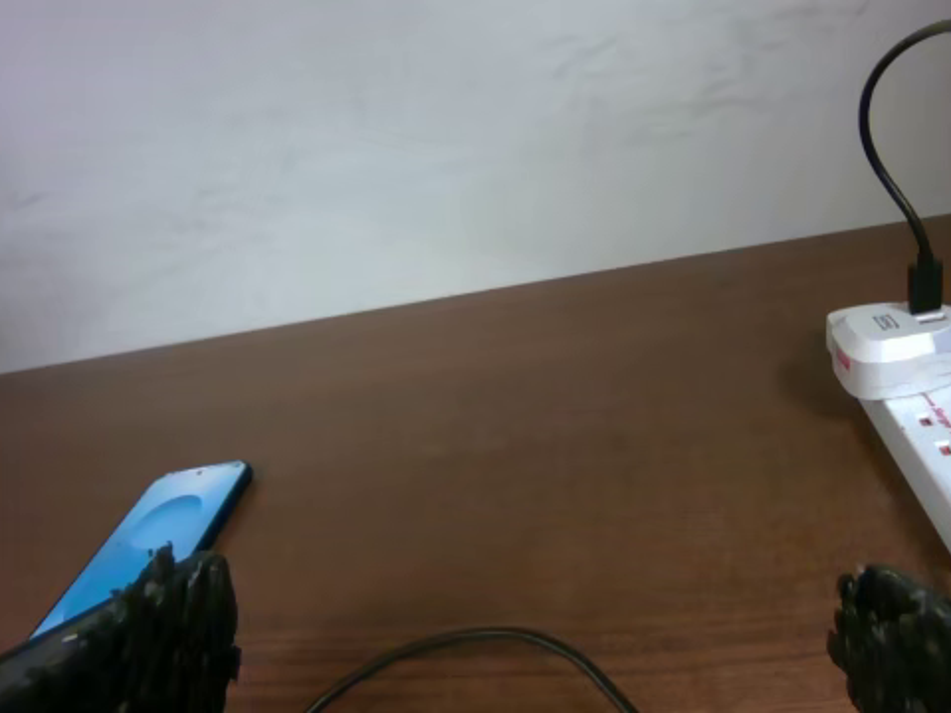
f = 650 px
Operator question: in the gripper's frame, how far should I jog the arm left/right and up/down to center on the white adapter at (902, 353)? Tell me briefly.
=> Move 18.0 centimeters right and 6.4 centimeters down.
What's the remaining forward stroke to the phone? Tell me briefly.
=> Around 25.3 centimeters to go.
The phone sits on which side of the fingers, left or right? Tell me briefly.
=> Left!
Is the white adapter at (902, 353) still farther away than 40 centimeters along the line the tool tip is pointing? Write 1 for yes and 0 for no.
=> 0
